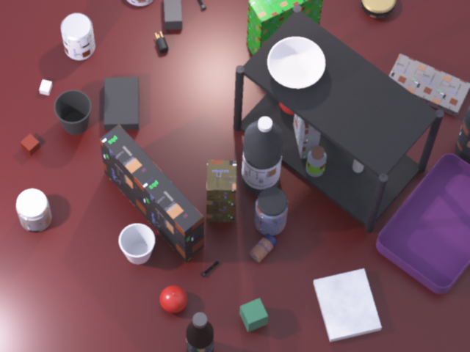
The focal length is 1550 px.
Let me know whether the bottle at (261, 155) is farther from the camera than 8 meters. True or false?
false
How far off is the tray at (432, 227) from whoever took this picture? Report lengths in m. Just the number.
3.59
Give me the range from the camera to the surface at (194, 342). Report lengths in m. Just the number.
3.32
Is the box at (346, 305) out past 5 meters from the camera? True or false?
false
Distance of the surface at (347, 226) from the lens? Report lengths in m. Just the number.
3.59
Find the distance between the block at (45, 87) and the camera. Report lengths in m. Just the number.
3.69
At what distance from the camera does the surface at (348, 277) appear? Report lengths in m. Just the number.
3.52
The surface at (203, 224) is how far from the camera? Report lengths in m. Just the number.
3.43
